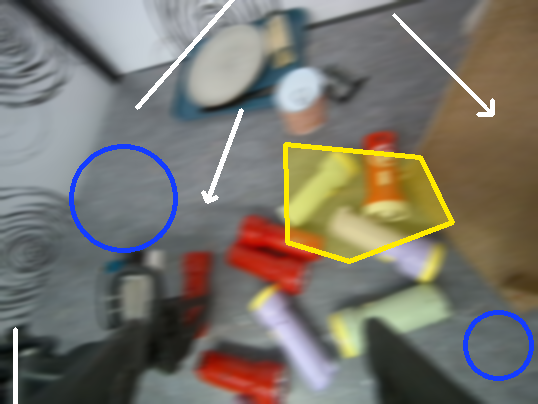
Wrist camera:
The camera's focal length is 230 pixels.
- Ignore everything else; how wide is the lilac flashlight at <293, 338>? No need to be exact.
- Probably around 4 cm.
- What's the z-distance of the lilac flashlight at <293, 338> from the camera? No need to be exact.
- The depth is 28 cm.
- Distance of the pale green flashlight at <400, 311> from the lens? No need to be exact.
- It's roughly 25 cm from the lens.
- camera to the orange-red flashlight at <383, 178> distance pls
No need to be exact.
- The camera is 29 cm from the orange-red flashlight at <383, 178>.
